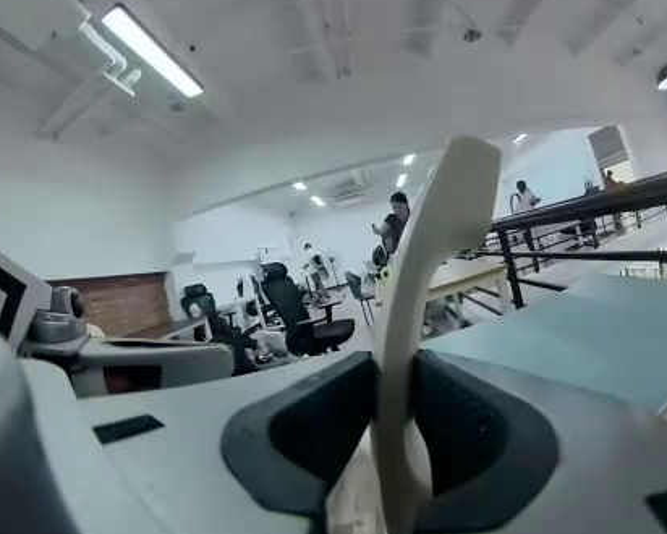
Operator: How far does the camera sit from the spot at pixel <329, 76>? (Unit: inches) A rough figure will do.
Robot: 99
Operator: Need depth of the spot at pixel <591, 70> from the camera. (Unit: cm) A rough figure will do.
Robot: 163
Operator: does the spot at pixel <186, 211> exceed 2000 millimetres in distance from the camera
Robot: yes
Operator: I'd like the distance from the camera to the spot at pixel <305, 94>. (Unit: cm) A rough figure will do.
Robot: 270
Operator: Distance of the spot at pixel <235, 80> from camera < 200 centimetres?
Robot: no
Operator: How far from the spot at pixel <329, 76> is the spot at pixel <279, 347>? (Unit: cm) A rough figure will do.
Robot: 328
